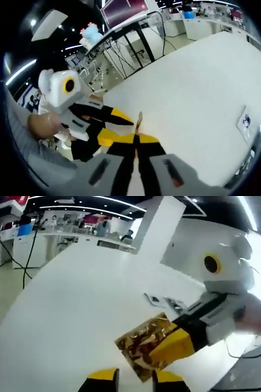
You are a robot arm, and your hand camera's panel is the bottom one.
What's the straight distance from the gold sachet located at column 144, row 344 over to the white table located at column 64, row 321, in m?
Close to 0.128 meters.
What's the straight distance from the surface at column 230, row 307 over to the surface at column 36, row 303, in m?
Close to 0.288 meters.
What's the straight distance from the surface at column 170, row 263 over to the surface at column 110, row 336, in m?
Close to 3.449 meters.
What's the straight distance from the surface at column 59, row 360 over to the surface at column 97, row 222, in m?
Close to 5.180 meters.
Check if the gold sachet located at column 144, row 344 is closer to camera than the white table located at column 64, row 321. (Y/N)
Y
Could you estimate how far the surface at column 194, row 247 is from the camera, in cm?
254.5 centimeters from the camera.
